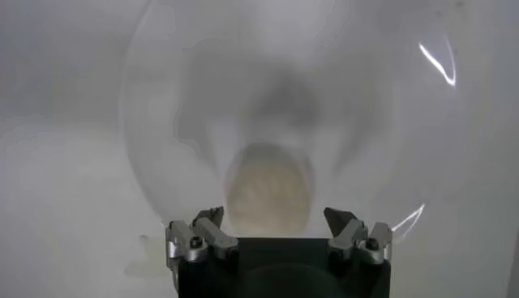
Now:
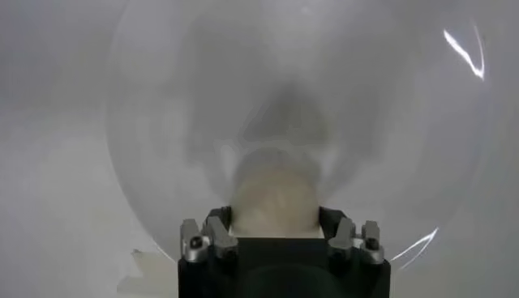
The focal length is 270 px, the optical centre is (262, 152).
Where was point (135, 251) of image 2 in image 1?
[141, 236]
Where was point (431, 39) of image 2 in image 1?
[411, 52]
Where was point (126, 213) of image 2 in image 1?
[134, 201]
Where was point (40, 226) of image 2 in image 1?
[53, 211]
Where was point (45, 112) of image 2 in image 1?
[64, 105]
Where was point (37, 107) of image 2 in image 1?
[56, 101]
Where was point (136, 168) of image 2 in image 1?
[147, 159]
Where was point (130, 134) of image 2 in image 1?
[143, 127]
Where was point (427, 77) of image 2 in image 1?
[407, 85]
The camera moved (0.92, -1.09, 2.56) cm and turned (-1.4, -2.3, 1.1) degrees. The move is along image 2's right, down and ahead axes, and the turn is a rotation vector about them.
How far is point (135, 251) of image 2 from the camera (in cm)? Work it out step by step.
In image 1: (141, 236)
Lens distortion: small
Corrected for the turn = (141, 236) rotated by (1.4, 2.3, -1.1) degrees = (156, 230)
Shift in x = 156 - 135 = 21 px
Pixels from centre = 156 - 262 = -106 px
Depth = (focal length * move right - pixels from centre * move ahead) / shift = (270 * 0.92 - (-106) * 2.56) / 21 = (248.4 - (-271.36)) / 21 = 519.76 / 21 = 24.8 cm
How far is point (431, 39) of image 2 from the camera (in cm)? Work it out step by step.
In image 1: (411, 52)
Lens distortion: small
Corrected for the turn = (411, 52) rotated by (1.4, 2.3, -1.1) degrees = (425, 39)
Shift in x = 425 - 431 = -6 px, too small to triangulate
Depth by eye ~ 23.2 cm
